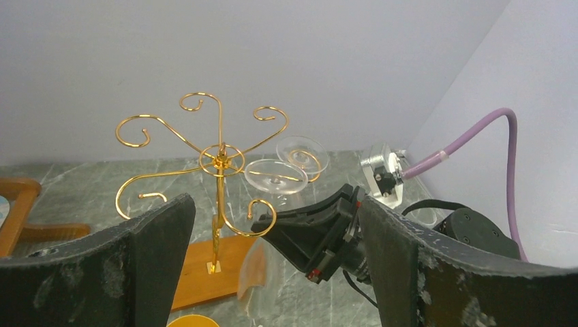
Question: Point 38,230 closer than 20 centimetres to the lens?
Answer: no

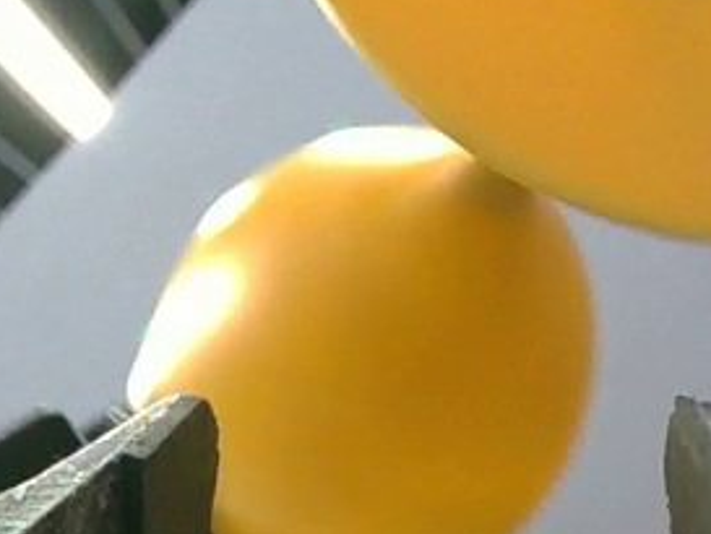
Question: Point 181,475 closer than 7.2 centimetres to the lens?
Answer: no

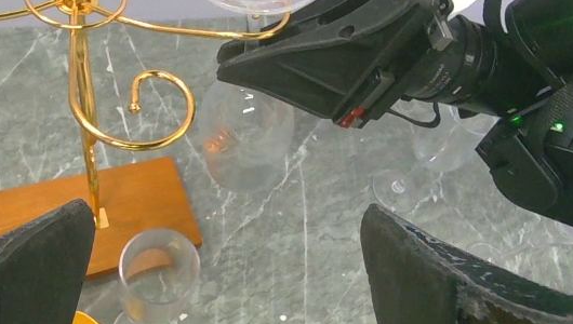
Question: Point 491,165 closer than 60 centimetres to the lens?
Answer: yes

